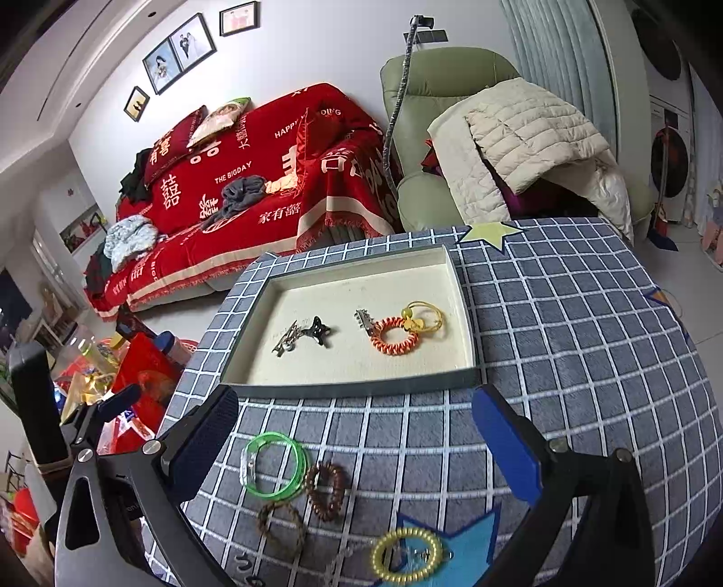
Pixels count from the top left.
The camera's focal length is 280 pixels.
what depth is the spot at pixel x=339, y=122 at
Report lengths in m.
Around 1.189 m.
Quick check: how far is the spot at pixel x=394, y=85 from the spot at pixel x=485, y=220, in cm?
I'd say 85.4 cm.
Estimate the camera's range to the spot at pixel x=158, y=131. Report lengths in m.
I'd estimate 1.539 m.
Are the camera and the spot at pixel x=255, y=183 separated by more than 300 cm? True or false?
false
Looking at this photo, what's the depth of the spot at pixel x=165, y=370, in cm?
Estimated at 55.7 cm.
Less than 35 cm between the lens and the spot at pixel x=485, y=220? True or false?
false
